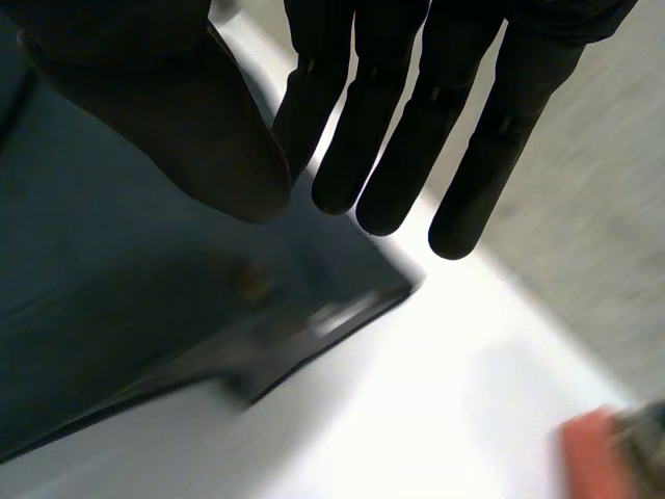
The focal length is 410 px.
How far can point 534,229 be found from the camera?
61.6cm

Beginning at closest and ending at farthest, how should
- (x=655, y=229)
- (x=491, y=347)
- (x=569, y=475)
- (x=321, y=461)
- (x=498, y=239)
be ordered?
(x=321, y=461) < (x=569, y=475) < (x=491, y=347) < (x=655, y=229) < (x=498, y=239)

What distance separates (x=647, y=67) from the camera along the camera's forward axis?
51.9cm

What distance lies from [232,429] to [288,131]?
0.140m

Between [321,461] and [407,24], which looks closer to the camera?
[407,24]

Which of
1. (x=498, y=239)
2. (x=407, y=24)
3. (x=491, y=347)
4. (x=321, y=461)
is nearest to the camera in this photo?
(x=407, y=24)

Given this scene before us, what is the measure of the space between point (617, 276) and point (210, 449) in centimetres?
60.1

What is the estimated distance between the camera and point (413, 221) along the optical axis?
1.786 ft

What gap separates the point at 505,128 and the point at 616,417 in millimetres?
370

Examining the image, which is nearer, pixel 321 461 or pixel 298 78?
pixel 298 78

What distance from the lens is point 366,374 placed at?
272mm

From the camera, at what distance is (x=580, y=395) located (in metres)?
0.464

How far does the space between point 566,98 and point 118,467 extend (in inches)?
25.83

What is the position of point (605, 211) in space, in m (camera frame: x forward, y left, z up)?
(0.564, -0.384, 0.048)

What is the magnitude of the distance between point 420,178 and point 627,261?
0.571 metres

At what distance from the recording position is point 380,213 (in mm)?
133

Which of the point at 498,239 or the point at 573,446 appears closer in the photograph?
the point at 573,446

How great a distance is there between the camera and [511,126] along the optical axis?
0.118 metres

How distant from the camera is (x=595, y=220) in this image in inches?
22.51

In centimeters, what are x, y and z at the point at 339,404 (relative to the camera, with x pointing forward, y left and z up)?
(24.0, -0.6, -9.3)

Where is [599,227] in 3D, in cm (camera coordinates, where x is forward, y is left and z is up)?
(57.0, -38.0, 2.7)

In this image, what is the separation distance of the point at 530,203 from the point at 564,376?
0.259m

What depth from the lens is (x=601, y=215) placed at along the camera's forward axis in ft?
1.863
